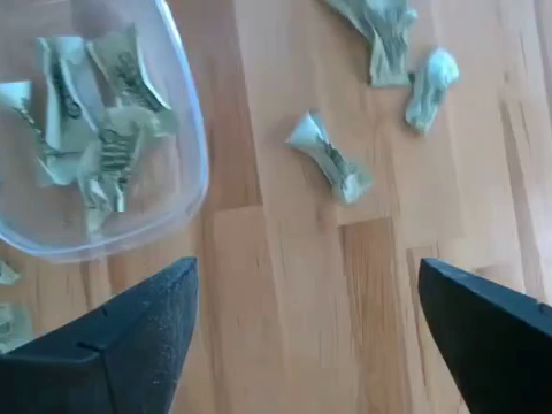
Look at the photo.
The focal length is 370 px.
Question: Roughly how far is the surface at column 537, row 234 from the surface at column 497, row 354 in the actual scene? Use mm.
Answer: Close to 238 mm.

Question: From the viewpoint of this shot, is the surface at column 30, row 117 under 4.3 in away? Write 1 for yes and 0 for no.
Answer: 0

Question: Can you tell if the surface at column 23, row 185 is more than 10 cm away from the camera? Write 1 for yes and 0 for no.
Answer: 1

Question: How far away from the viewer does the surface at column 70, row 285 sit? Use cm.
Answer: 19.1 cm or so.

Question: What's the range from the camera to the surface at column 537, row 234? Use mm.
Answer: I'd estimate 264 mm.

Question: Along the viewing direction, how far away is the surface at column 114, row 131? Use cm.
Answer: Looks like 18.7 cm.

